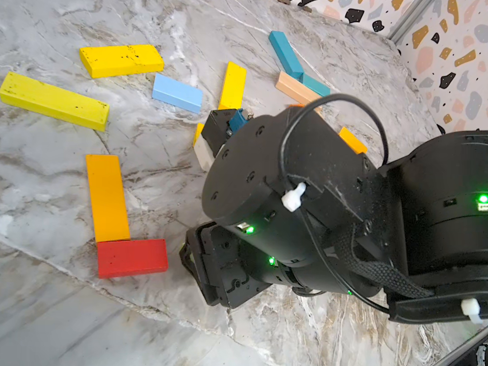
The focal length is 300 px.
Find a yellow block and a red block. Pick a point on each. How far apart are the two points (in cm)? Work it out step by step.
Yellow block: pixel (25, 93), depth: about 29.8 cm
Red block: pixel (126, 257), depth: about 28.3 cm
Difference across the image: about 18.7 cm
Depth difference = 29.8 - 28.3 = 1.5 cm
Total distance = sqrt(difference across the image^2 + depth difference^2) = sqrt(18.7^2 + 1.5^2) = 18.8 cm
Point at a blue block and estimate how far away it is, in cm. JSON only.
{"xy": [173, 93], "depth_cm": 38.1}
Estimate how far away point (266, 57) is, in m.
0.529
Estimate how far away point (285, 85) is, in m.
0.499
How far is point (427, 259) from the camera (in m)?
0.145
